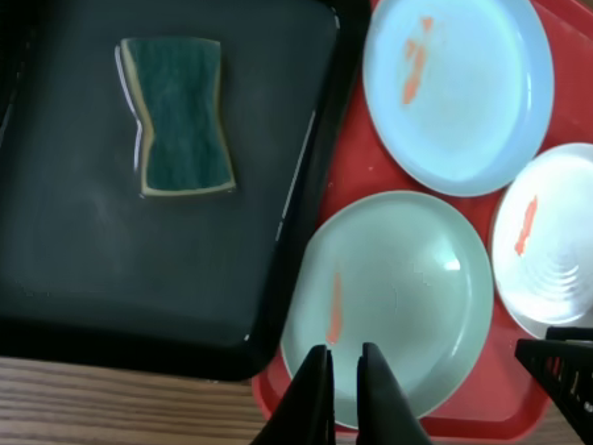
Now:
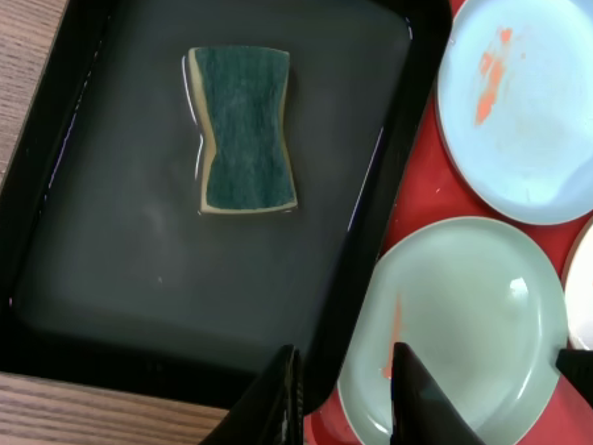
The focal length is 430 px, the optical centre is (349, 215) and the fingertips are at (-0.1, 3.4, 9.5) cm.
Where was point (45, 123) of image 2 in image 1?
out of view
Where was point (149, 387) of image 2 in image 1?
[104, 362]
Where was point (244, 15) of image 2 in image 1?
[175, 6]
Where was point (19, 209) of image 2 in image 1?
out of view
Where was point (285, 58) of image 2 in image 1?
[216, 48]
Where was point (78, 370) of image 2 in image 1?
[29, 349]
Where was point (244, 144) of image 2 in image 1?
[179, 129]
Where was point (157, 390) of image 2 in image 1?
[112, 363]
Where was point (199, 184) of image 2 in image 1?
[139, 169]
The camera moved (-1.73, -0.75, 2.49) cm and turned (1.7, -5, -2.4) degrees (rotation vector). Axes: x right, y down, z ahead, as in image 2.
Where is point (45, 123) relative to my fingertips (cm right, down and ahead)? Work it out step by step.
In image 1: out of view, so can't triangulate
Estimated depth ≈ 20.7 cm
Right of the camera ≈ -14.8 cm
Down from the camera ≈ -4.5 cm
From the fingertips = (right, down, depth) - fingertips = (-14.8, -4.5, 20.7) - (-0.1, 3.4, 9.5) = (-14.7, -7.9, 11.2) cm
Between the fingers? no
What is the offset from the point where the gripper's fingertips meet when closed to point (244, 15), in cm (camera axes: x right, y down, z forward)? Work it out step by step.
In image 1: (175, 6)
Lens distortion: small
Without the rotation = (175, 6) rotated by (-1.7, 5, 2.4) degrees = (227, 21)
Shift in x = 227 - 244 = -17 px
Pixels from centre = 227 - 349 = -122 px
Depth = (focal length · move right - pixels from centre · move ahead) / shift = (430 · (-1.73) - (-122) · 2.49) / (-17) = (-743.9 - (-303.78)) / (-17) = -440.12 / (-17) = 25.9 cm
Right of the camera ≈ -6.4 cm
Down from the camera ≈ -12.2 cm
From the fingertips = (right, down, depth) - fingertips = (-6.4, -12.2, 25.9) - (-0.1, 3.4, 9.5) = (-6.3, -15.6, 16.4) cm
Between the fingers? no
